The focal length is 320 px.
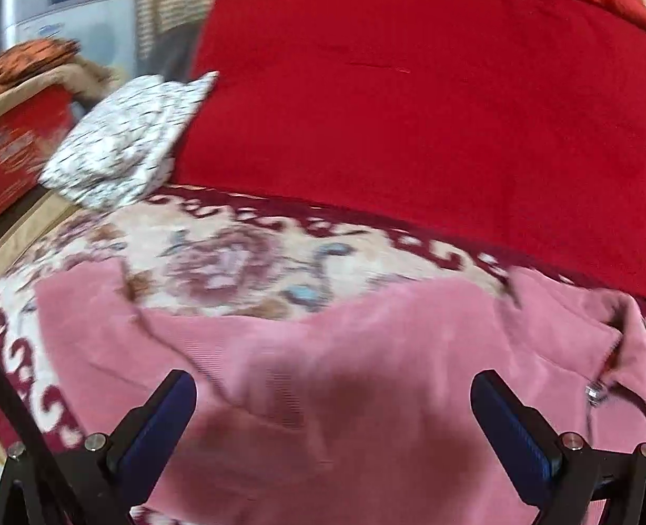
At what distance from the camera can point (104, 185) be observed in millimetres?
455

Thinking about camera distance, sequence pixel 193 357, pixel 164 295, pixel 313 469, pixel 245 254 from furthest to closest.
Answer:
pixel 245 254 → pixel 164 295 → pixel 193 357 → pixel 313 469

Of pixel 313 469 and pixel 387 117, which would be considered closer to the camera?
pixel 313 469

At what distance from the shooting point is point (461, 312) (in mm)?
232

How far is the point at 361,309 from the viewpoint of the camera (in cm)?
24.7

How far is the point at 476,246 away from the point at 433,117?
0.20 meters

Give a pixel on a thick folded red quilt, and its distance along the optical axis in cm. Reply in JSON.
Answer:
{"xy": [438, 101], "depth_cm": 41.0}

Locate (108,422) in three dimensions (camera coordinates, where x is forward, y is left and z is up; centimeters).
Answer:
(16.2, 14.7, -10.5)

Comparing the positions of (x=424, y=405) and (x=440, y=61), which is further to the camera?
(x=440, y=61)

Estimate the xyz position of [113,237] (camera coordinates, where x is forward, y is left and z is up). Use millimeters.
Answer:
(382, 292, 38)

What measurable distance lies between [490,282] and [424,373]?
15.6 cm

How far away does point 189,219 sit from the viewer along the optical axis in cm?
42.1

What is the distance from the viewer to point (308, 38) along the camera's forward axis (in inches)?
18.59

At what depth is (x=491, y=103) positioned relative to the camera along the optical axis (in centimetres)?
38.5

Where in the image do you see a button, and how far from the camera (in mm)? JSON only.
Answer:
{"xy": [593, 391], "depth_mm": 170}

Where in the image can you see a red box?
[12,164]

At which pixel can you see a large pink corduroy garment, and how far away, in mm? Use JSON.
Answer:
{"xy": [360, 391], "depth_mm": 187}

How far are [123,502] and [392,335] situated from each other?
0.635 ft

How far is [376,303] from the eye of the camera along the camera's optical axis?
9.69 inches

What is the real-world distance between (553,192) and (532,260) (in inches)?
4.30

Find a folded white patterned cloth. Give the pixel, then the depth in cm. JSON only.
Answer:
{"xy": [122, 143], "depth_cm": 44.2}

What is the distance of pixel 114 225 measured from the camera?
0.40m
